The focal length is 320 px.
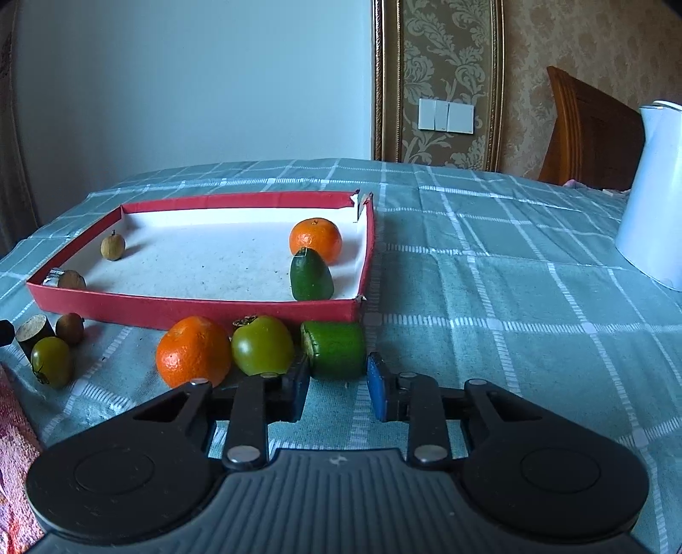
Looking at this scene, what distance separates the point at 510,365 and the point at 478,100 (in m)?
0.873

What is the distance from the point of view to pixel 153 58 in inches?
25.00

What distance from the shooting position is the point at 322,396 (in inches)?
6.51

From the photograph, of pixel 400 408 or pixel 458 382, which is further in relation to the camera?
pixel 458 382

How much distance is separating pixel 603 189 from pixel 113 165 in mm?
1718

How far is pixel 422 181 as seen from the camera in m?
0.501

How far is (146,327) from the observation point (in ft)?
0.657

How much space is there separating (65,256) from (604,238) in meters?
0.695

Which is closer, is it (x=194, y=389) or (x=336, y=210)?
(x=194, y=389)

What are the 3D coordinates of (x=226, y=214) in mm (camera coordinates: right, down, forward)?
(-129, -81, 346)

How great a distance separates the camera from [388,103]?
735 millimetres

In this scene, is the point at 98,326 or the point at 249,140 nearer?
the point at 98,326

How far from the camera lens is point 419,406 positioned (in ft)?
0.250

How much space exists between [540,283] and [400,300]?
0.142m

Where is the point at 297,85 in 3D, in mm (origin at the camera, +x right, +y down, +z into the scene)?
(-111, -548, 756)

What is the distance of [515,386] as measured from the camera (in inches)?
6.35

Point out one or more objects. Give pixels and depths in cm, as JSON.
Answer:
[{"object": "dark green fruit", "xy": [311, 275], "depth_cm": 21.6}, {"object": "small brown fruit", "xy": [113, 246], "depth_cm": 27.8}]

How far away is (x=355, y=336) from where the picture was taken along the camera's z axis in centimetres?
14.6
